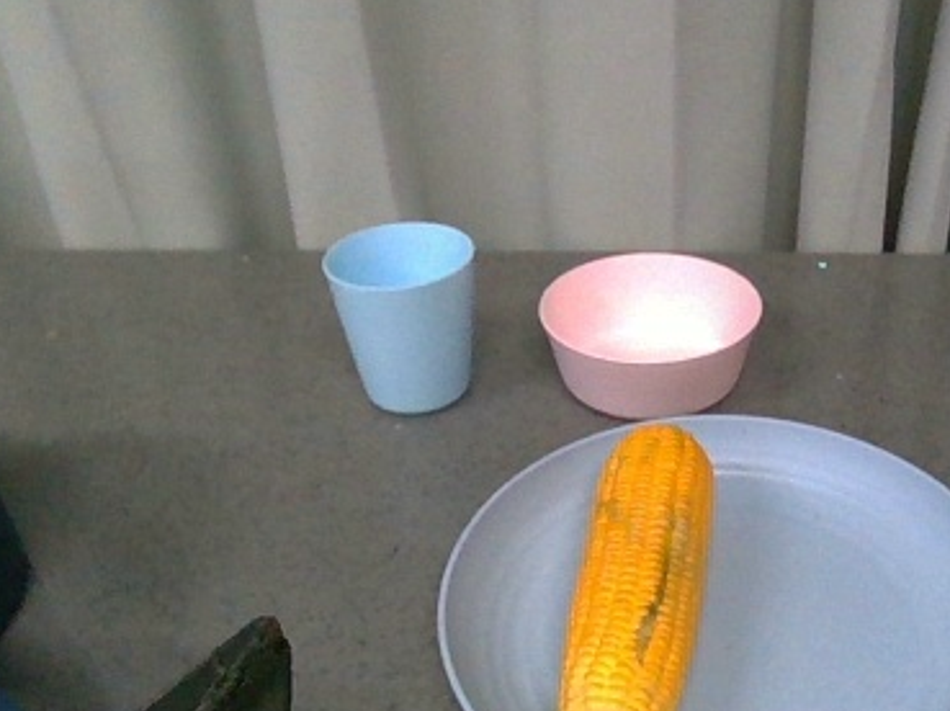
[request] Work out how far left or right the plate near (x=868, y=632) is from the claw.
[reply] right: 88 mm
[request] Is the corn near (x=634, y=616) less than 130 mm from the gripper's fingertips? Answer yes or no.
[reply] no
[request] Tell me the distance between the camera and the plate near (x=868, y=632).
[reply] 410 mm
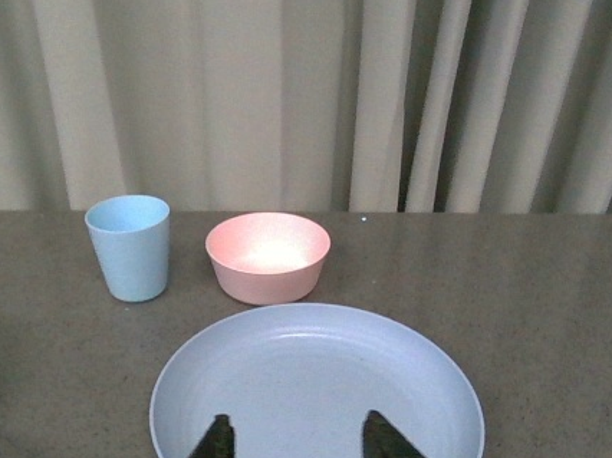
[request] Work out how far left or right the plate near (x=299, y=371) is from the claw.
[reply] right: 30 mm
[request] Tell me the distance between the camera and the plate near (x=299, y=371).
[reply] 455 mm
